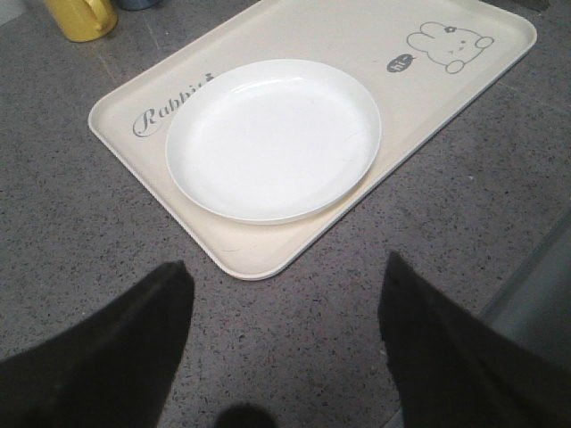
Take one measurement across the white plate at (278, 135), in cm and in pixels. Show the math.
Actual size ≈ 18.0 cm
Edge pixels: (167, 141), (379, 141)
Size in pixels = 379 - 167 = 212 px
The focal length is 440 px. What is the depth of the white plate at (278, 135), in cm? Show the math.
Depth = focal length × actual size / size in pixels = 440 × 18.0 / 212 = 37.4 cm
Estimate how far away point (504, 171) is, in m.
0.343
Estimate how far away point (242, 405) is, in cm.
26.9
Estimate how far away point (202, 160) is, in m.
0.382
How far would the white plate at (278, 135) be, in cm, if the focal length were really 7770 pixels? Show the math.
Depth = focal length × actual size / size in pixels = 7770 × 18.0 / 212 = 659.7 cm
